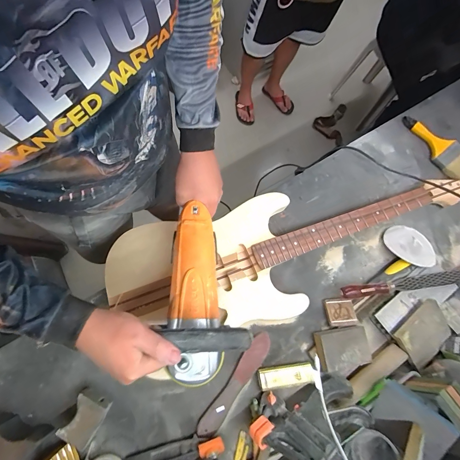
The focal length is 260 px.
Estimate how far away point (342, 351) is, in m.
0.516
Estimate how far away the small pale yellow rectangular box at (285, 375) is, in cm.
53.2
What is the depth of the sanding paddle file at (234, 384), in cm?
52.7
